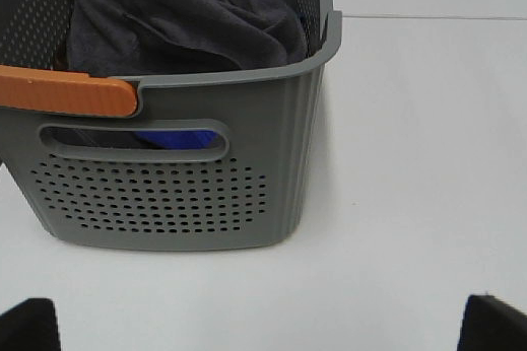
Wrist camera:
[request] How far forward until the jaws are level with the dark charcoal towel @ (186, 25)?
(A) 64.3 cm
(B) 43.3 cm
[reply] B
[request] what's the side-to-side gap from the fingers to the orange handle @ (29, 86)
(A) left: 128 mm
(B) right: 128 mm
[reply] A
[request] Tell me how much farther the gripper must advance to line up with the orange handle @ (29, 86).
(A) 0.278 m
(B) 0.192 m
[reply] B
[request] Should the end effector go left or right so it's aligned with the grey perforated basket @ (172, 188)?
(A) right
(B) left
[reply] B
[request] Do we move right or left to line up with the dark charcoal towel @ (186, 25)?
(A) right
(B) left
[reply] B
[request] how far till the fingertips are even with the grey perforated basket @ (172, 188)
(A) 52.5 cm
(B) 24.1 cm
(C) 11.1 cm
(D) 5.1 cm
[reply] B
